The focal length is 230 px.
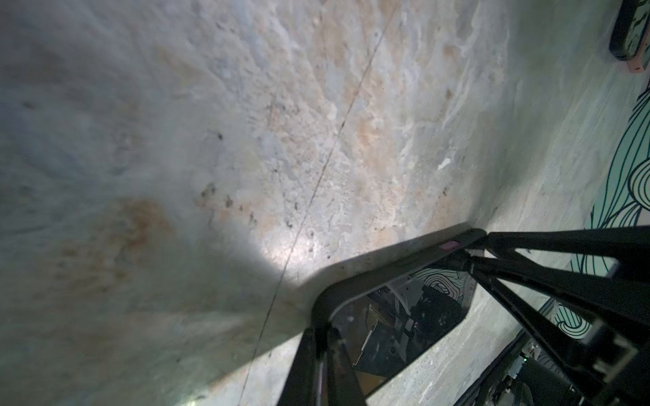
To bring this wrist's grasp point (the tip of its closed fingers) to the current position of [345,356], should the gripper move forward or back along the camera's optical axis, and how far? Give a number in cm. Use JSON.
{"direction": "back", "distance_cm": 1.7}

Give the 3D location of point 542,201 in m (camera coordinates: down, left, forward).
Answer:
(-0.008, -0.239, 0.245)

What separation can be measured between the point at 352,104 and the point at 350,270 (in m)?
0.07

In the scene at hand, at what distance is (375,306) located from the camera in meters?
0.11

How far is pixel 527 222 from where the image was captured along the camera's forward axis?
0.775 feet

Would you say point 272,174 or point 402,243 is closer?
point 272,174

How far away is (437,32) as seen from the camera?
0.314 feet

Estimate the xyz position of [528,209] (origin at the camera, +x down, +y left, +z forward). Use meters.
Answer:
(0.000, -0.209, 0.228)

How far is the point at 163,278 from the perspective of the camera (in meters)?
0.07

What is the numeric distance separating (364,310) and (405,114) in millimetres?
84

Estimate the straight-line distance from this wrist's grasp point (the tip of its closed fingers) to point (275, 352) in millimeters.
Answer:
19

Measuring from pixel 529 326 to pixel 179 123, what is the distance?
0.20 metres

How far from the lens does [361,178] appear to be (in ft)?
0.31

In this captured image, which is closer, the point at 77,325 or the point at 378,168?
the point at 77,325

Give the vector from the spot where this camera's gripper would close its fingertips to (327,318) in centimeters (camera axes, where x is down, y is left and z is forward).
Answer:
(-1.0, -0.4, -0.4)

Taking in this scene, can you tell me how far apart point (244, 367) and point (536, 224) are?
0.33 meters

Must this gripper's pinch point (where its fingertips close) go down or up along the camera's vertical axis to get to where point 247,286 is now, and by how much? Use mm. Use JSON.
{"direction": "up", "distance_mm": 25}

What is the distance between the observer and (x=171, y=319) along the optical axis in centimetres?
6.9

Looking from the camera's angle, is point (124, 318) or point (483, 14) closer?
point (124, 318)

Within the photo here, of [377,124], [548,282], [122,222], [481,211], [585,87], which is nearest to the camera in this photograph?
[122,222]

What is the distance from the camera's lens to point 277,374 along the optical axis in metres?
0.10

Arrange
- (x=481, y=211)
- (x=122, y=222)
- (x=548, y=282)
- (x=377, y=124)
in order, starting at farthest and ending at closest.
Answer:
(x=481, y=211), (x=548, y=282), (x=377, y=124), (x=122, y=222)

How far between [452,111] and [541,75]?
0.10 metres

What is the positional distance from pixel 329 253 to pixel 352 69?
0.217 feet

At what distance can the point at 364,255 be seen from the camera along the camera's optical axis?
11.0cm

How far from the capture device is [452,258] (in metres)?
0.14

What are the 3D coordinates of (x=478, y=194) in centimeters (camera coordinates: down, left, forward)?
(-0.9, -10.9, 15.8)
